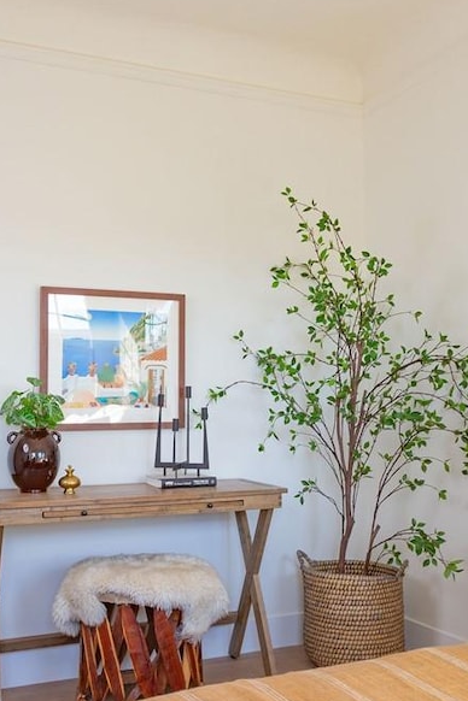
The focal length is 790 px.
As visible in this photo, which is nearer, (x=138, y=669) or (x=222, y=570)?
(x=138, y=669)

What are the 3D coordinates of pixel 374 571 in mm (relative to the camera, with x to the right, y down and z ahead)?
(600, 949, 3427)

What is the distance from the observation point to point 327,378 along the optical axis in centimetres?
378

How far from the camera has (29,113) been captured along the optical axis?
10.7 ft

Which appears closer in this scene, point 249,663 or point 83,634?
point 83,634

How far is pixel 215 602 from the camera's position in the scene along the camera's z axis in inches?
109

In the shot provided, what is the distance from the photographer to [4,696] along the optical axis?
118 inches

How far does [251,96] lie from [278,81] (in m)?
0.16

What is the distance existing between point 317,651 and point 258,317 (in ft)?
4.82

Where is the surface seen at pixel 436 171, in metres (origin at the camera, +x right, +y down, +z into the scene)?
(0.87, -0.77, 3.49)

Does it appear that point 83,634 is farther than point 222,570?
No

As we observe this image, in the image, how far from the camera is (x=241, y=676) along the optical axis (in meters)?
3.17

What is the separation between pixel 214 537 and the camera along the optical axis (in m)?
3.54

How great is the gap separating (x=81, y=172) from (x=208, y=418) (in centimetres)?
120

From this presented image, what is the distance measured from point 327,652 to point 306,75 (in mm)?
2618

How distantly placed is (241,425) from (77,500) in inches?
41.0

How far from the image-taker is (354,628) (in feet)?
10.3

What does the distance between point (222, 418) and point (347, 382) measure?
2.00ft

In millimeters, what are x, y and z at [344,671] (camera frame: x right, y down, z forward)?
(202, 590, 1463)

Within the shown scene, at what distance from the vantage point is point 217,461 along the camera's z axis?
3558mm

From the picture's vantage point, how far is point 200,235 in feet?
11.8
